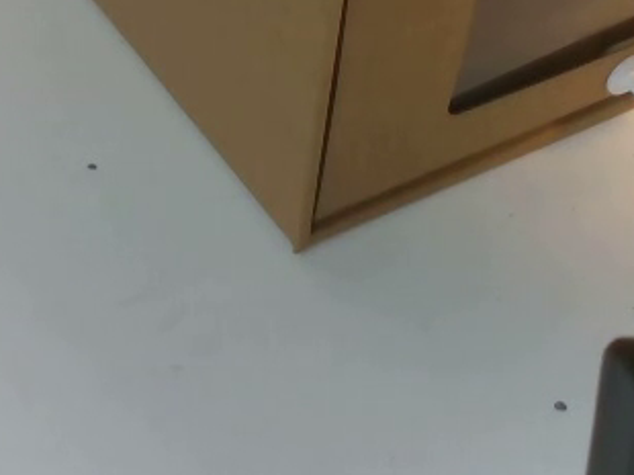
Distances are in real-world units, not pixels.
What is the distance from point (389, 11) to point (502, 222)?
10.4 cm

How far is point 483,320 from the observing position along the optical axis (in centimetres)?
37.7

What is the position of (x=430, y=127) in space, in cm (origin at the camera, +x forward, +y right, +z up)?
(38.2, 3.5, 3.4)

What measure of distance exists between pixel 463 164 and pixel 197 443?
0.13 metres

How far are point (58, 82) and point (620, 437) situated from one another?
0.35 m

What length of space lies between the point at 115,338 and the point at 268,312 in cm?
4.6

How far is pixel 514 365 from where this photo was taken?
36.7cm

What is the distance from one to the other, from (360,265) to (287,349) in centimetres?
4.0

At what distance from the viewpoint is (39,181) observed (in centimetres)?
40.1

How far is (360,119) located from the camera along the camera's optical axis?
1.166ft

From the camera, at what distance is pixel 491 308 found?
381 millimetres

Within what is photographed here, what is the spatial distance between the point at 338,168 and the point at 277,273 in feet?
0.13

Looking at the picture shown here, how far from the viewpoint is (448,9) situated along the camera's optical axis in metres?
0.34

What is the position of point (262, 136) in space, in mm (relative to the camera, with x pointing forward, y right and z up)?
(377, -16, 31)

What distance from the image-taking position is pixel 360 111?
0.35m

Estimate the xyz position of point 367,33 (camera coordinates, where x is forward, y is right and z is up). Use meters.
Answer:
(0.328, 0.013, 0.054)

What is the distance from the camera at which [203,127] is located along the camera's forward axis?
418mm

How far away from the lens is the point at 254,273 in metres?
0.38
